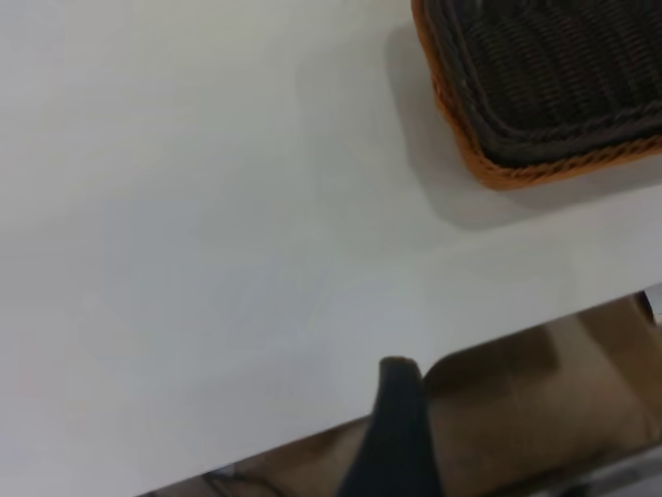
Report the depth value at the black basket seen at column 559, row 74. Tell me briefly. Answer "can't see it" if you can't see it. Approximately 53cm.
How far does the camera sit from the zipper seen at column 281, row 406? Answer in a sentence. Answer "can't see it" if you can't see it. can't see it
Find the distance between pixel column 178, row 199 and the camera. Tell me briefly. 55cm from the camera.
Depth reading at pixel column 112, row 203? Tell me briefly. Roughly 55cm from the viewpoint.
